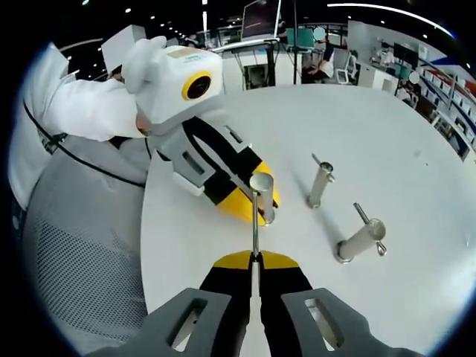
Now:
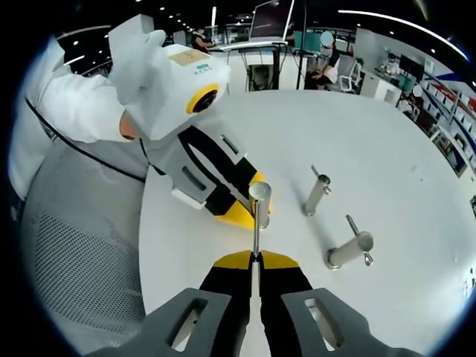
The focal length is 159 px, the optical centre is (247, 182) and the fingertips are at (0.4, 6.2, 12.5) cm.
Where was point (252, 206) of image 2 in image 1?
[253, 200]
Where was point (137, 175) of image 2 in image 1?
[138, 182]
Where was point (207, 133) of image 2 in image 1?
[211, 124]
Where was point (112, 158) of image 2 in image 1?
[113, 167]
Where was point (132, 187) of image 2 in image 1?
[133, 195]
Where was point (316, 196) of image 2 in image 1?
[320, 186]
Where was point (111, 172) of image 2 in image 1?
[113, 181]
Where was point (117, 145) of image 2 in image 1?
[119, 153]
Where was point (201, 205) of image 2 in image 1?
[200, 190]
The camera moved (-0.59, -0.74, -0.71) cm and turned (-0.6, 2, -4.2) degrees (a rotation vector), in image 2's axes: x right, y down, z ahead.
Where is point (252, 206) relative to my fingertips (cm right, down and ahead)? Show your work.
In image 1: (253, 200)
Lens distortion: small
Corrected for the turn = (253, 200) rotated by (0.6, -2, 4.2) degrees = (246, 198)
Disparity in y = 198 − 206 = -8 px, too small to triangulate
Depth ≈ 14.3 cm
Right of the camera = (x − centre x) × depth ÷ focal length = (252 − 247) × 14.3 ÷ 159 = 0.4 cm
Down from the camera = (y − centre y) × depth ÷ focal length = (206 − 182) × 14.3 ÷ 159 = 2.2 cm
From the fingertips = (right, down, depth) − fingertips = (0.4, 2.2, 14.3) − (0.4, 6.2, 12.5) = (0.0, -4.0, 1.8) cm
Between the fingers? no
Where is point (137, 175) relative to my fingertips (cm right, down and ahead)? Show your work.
In image 1: (138, 182)
Lens distortion: too large to triangulate
Depth ≈ 23.2 cm
Right of the camera ≈ -19.7 cm
Down from the camera ≈ -1.2 cm
From the fingertips = (right, down, depth) − fingertips = (-19.7, -1.2, 23.2) − (0.4, 6.2, 12.5) = (-20.1, -7.4, 10.7) cm
Between the fingers? no
